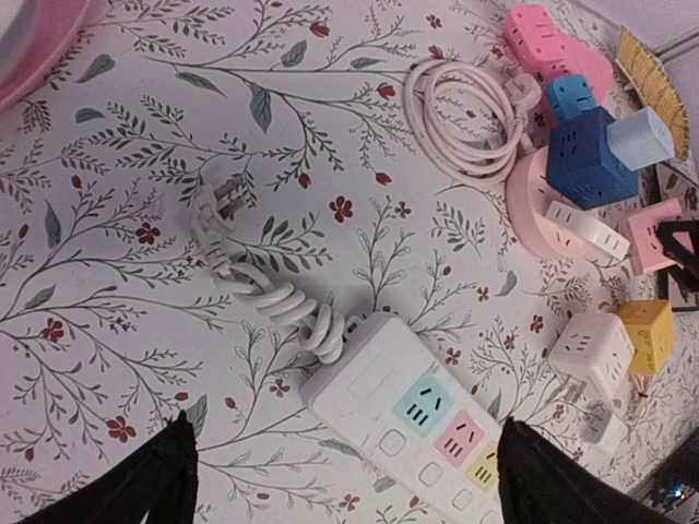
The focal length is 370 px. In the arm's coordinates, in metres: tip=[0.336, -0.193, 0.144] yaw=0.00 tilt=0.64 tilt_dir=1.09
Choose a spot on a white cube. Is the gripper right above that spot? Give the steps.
White cube: pixel (593, 352)
Spot straight below the gripper: (276, 364)
Error right in the image ≈ 0.239 m
Error up in the image ≈ -0.008 m, after correcting for the viewing angle (in raw pixels, the point is above the landing spot)
Image right, in the arm's axes = (cos(yaw), sin(yaw)) = (cos(0.00), sin(0.00)) = (1.000, 0.000)
Image up, in the arm's axes = (-sin(yaw), cos(yaw)) = (0.000, 1.000)
Move = error right × image right + error up × image up = 0.239 × (1.000, 0.000) + (-0.008) × (0.000, 1.000) = (0.239, -0.008) m
New position = tip + move = (0.336, -0.193) + (0.239, -0.008) = (0.575, -0.201) m
Distance to move = √(0.239² + (-0.008)²) = 0.239 m
Lined up (within 0.02 m)? 0.239 ≥ 0.02, so no
